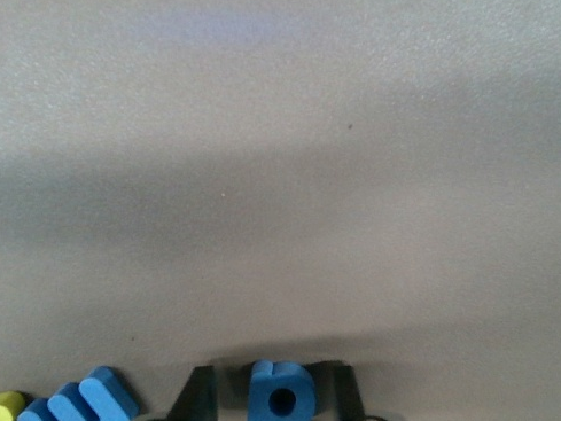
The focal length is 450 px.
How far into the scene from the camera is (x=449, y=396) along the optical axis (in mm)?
157

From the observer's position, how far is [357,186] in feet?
0.463

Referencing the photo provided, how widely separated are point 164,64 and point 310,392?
0.117 meters

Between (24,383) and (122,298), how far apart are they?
0.171ft

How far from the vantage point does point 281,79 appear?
0.445 feet

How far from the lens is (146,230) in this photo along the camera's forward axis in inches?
5.84

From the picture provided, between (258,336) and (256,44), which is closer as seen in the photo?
(256,44)

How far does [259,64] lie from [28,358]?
131 mm

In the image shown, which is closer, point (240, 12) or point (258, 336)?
point (240, 12)

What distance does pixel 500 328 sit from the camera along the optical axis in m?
0.150

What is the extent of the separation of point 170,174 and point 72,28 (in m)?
0.051

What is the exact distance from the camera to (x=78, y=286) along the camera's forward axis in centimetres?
15.4

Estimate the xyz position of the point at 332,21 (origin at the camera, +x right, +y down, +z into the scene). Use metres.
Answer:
(0.015, -0.056, 0.131)

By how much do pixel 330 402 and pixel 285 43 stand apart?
0.124m

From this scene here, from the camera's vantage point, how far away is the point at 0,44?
0.138 metres

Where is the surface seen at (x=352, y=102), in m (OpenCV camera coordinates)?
(0.022, -0.033, 0.136)

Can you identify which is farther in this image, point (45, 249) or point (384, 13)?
point (45, 249)

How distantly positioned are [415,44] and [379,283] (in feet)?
0.251

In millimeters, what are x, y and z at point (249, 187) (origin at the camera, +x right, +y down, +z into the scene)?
(-10, -7, 143)

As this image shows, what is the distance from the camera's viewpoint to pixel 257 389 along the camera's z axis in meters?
0.151

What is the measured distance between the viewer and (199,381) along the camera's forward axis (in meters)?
0.144
